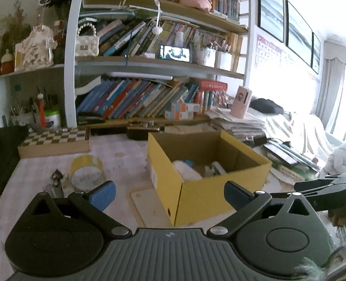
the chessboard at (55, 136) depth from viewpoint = 51 cm
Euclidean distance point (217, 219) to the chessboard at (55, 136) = 58 cm
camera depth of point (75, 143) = 50 cm
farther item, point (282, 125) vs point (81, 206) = point (282, 125)
